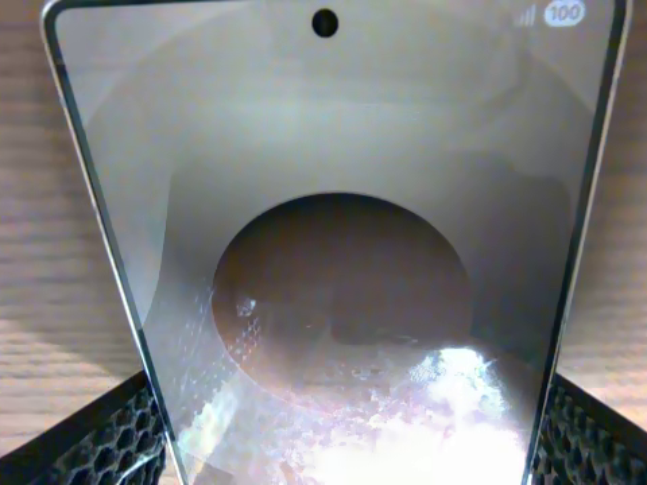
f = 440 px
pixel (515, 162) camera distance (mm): 60
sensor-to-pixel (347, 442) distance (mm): 87
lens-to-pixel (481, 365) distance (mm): 76
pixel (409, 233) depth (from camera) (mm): 66
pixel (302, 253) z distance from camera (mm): 69
